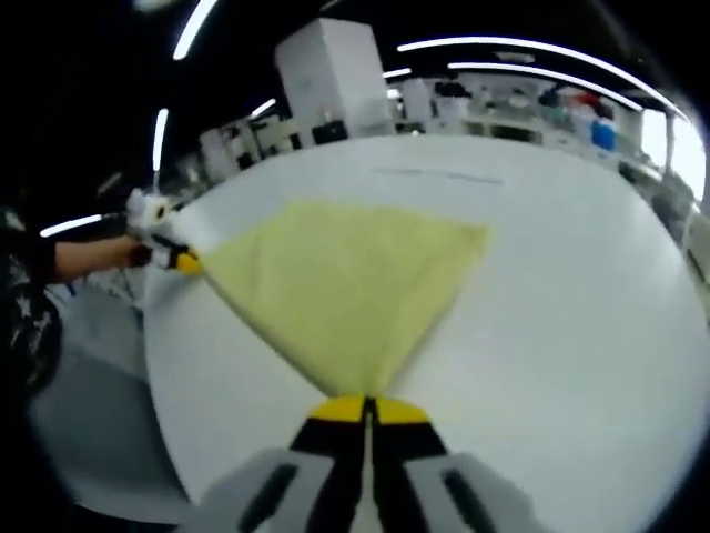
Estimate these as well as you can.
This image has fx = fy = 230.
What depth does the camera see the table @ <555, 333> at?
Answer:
12.7 centimetres
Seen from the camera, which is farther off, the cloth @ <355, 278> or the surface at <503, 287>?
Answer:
the cloth @ <355, 278>
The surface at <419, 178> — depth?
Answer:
40.5 centimetres
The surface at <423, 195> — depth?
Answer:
33.6 centimetres
